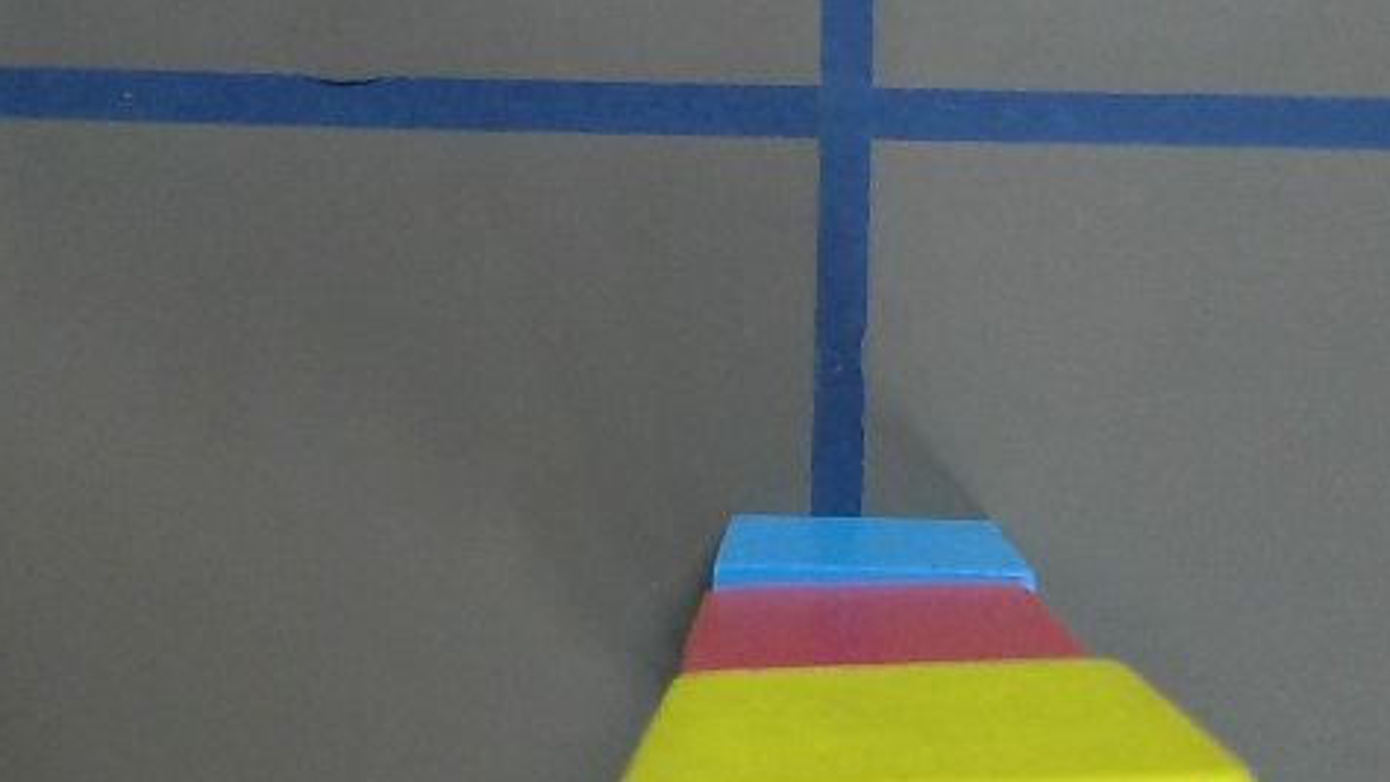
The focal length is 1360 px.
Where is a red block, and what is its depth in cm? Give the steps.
Pixel: (786, 627)
Edge pixels: (690, 631), (1054, 617)
Size in pixels = √((1054 - 690)² + (631 - 617)²) = 364 px
Real size ≈ 5.0 cm
Distance from the camera = focal length × real size / size in pixels = 1360 × 5.0 / 364 = 18.7 cm
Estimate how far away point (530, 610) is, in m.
0.261
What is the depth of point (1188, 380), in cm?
26.0
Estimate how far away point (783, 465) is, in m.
0.260
